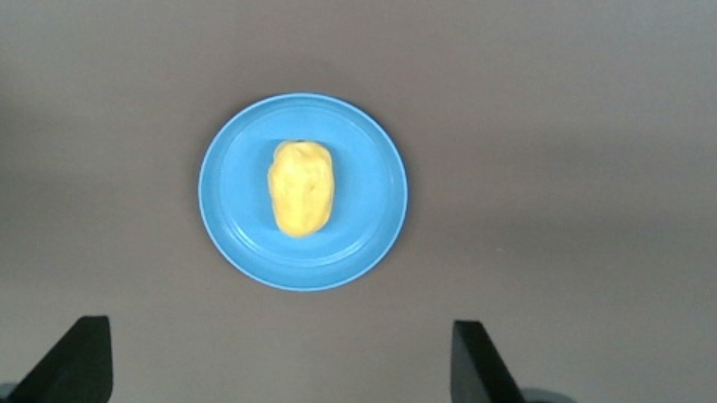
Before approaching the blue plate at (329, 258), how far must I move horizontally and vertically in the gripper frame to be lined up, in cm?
1.9 to the right / 12.4 down
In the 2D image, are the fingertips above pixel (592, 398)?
Yes.
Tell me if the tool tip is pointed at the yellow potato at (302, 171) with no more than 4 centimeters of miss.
Yes.
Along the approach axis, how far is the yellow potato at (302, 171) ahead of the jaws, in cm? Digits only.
35.1
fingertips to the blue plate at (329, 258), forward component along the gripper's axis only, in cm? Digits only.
40.4
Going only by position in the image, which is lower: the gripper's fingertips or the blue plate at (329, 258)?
The gripper's fingertips.
